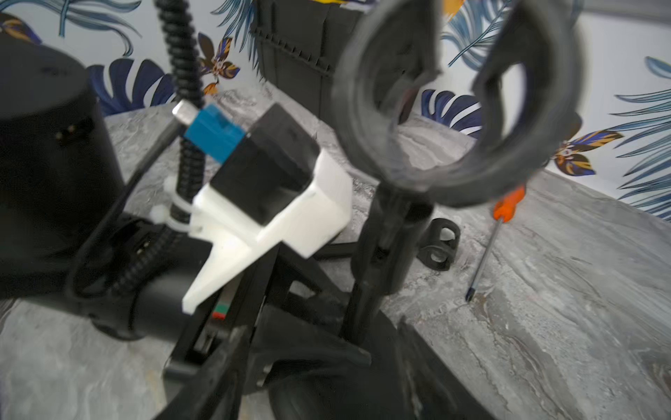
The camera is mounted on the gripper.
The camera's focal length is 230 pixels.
Q1. left or right of the jaws: the black clip
Reply in plain English.
A1. With the gripper as reference, the black clip sits to the right.

Q2. The orange-handled screwdriver, left or right of the fingertips, and how much? Reply in plain English.
A2. Relative to the jaws, the side-to-side position of the orange-handled screwdriver is 24.9 cm to the right.

Q3. Depth reading at the black clip? Reply in plain English.
A3. Measured from the camera, the black clip is 25.7 cm away.

